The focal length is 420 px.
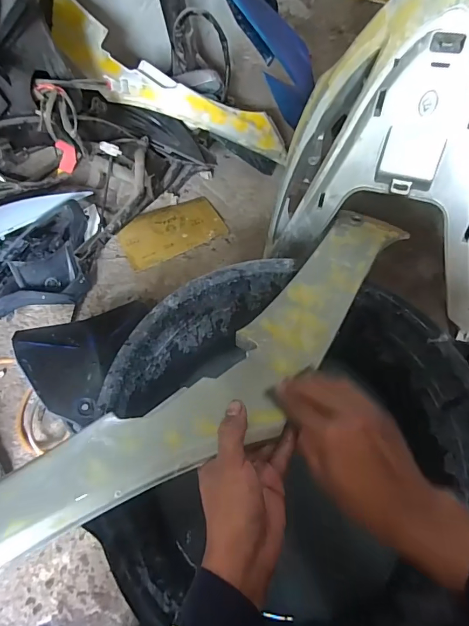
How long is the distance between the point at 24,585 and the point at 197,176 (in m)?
0.84

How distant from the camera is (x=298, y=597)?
1.941ft

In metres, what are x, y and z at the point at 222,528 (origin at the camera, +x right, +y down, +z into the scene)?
(-0.010, 0.155, 0.318)

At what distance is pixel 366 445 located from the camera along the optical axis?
0.33 m

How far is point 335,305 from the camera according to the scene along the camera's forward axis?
1.681 ft

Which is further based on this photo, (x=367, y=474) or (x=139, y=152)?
(x=139, y=152)

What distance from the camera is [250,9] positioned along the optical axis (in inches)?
32.18

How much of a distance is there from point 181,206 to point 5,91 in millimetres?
457

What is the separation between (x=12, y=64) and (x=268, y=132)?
0.55m

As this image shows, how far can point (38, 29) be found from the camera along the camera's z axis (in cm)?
54.5

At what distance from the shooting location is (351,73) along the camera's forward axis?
22.39 inches

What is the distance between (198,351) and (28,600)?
41.4 cm

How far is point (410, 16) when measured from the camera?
0.49 meters

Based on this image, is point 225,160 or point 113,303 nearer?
point 113,303

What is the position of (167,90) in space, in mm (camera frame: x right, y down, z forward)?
(-136, -456, 808)

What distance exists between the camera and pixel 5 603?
0.59 m

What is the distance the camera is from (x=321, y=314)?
0.50m

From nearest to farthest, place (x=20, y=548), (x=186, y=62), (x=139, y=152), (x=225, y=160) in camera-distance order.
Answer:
1. (x=20, y=548)
2. (x=139, y=152)
3. (x=186, y=62)
4. (x=225, y=160)

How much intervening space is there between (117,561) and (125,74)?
0.81m

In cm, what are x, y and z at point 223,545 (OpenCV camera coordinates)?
(-0.9, 16.3, 31.1)

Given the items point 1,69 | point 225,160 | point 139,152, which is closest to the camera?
point 1,69

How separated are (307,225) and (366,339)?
20.1 cm

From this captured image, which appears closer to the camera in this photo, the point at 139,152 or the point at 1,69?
the point at 1,69
